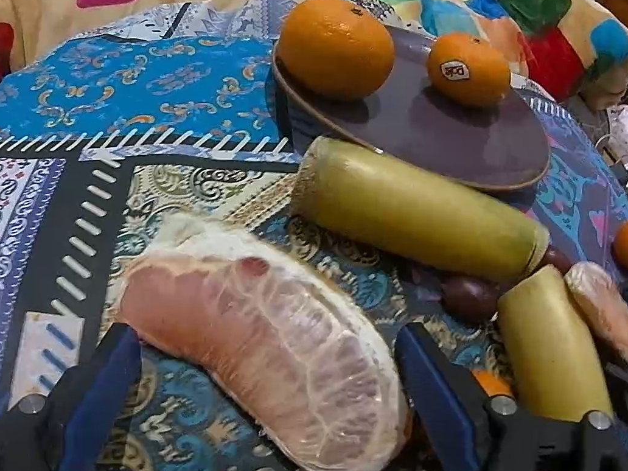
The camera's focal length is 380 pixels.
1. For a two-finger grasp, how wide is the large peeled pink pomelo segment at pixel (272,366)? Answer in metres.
0.049 m.
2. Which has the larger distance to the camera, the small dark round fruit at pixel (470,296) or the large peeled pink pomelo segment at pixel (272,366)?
The small dark round fruit.
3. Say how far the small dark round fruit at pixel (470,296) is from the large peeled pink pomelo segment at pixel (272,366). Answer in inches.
3.4 in.
